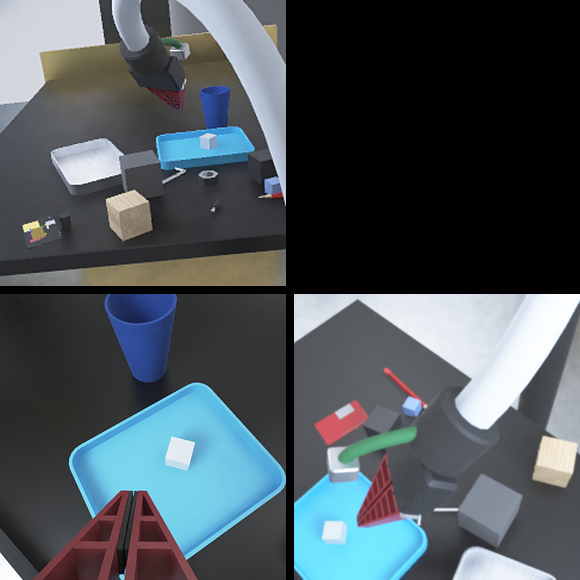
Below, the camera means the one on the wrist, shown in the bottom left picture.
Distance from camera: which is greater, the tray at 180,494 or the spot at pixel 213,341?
the spot at pixel 213,341
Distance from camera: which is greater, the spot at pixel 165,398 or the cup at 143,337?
the spot at pixel 165,398
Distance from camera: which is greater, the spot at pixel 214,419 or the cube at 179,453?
the spot at pixel 214,419
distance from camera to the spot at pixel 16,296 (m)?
0.385 m
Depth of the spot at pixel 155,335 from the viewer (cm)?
19.3 cm
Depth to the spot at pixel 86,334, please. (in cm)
32.2 cm
